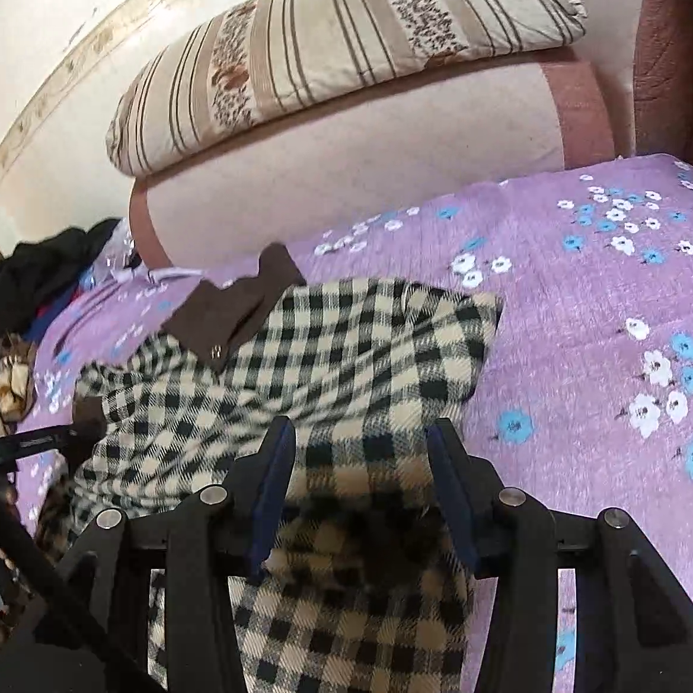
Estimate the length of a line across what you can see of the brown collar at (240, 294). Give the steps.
True size ≈ 14.6 cm
Endpoints: (188, 350), (286, 248)
Apparent size = √((286 - 188)² + (350 - 248)²) = 141 px
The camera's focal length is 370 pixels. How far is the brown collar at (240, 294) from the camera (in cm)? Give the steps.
Distance = focal length · true size / apparent size = 370 · 14.6 / 141 = 38.3 cm
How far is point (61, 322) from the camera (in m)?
0.51
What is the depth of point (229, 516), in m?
0.07
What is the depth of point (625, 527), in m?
0.06
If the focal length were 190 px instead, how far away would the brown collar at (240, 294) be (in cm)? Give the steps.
Distance = focal length · true size / apparent size = 190 · 14.6 / 141 = 19.7 cm
